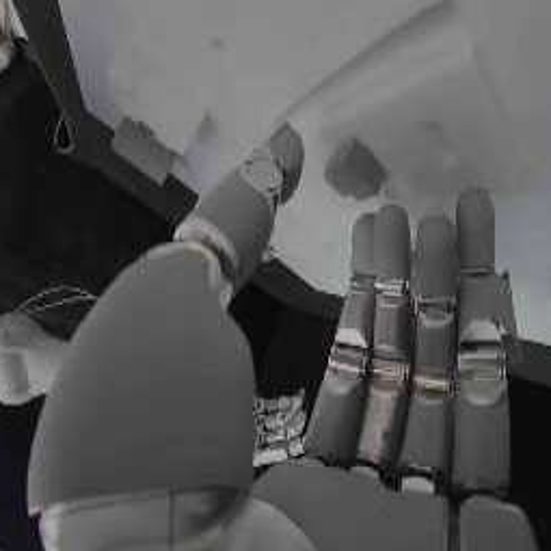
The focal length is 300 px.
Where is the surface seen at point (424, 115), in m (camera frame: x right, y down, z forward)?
(0.055, -0.048, 0.094)

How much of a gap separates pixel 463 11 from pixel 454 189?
6.6 centimetres

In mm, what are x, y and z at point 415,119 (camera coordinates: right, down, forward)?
(53, -48, 98)

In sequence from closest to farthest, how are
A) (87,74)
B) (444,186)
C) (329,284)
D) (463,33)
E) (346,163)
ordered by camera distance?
(463,33)
(444,186)
(346,163)
(87,74)
(329,284)

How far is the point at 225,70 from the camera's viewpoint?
0.430 ft

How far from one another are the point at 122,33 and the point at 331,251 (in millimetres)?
226

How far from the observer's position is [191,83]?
159 mm

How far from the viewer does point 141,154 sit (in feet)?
0.788

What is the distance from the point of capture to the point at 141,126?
0.232m

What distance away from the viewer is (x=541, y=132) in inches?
2.85

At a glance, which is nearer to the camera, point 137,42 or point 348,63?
point 348,63

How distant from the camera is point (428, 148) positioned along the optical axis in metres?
0.106

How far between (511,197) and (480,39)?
66 millimetres

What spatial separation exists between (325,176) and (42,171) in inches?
50.21

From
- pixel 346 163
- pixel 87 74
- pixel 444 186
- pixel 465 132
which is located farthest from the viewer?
pixel 87 74

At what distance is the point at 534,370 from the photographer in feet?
0.710

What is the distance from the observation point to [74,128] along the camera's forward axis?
39.2 cm

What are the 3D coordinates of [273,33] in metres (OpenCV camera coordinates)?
(-0.002, -0.075, 0.099)

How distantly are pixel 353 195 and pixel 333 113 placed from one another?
2.01 inches

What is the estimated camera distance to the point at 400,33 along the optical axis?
8.0 cm

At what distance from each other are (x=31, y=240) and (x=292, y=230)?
1203 millimetres

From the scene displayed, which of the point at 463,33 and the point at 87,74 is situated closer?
the point at 463,33

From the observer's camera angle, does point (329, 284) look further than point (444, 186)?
Yes
